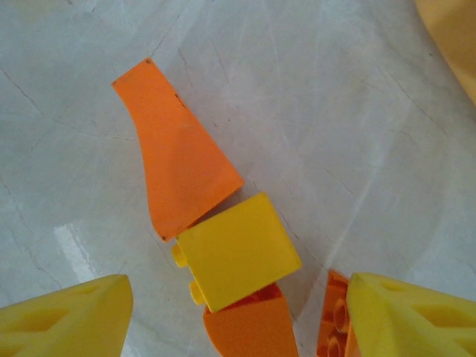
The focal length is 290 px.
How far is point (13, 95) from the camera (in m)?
0.146
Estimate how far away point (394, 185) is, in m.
0.143
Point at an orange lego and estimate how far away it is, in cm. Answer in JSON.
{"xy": [253, 327], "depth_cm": 10.6}
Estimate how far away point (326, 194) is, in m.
0.142
